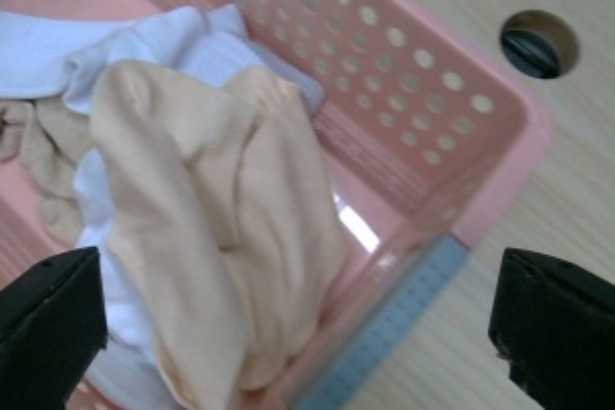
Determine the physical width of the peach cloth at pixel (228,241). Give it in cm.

9.9

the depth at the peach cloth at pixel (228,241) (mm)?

198

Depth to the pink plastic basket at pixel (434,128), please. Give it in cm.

20.4

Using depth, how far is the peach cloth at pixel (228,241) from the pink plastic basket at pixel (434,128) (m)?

0.109

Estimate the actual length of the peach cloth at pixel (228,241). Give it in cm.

14.1

